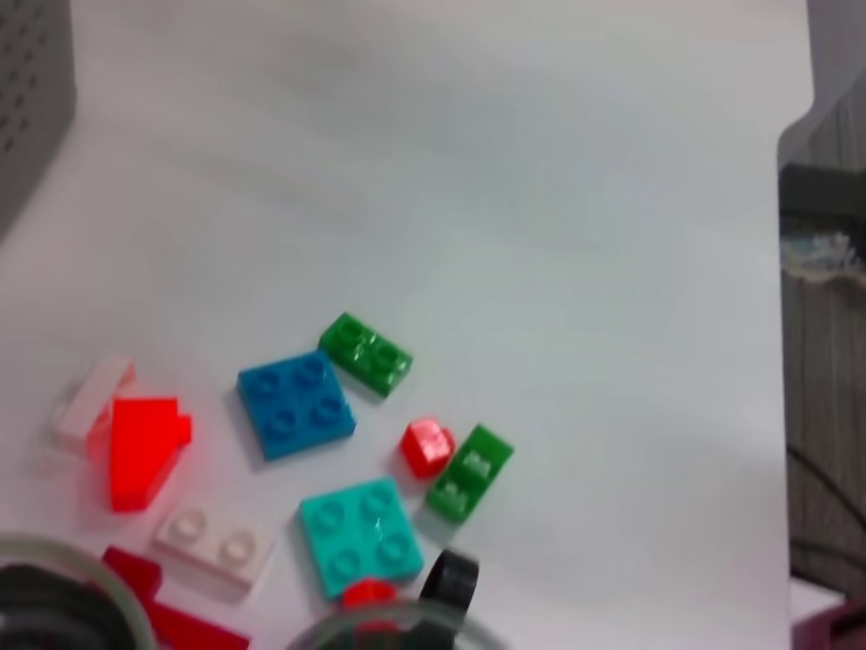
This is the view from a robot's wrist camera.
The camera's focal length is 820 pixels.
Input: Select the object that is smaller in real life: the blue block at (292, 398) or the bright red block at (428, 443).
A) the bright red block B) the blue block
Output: A
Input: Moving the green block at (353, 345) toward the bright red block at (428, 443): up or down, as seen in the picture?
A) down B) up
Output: A
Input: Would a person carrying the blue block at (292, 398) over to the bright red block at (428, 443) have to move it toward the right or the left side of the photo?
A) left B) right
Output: B
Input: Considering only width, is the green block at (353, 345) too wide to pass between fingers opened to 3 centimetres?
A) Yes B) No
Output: B
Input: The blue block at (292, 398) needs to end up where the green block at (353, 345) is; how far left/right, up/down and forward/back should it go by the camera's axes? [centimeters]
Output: 1.9 centimetres to the right, 1.7 centimetres up, 1.7 centimetres forward
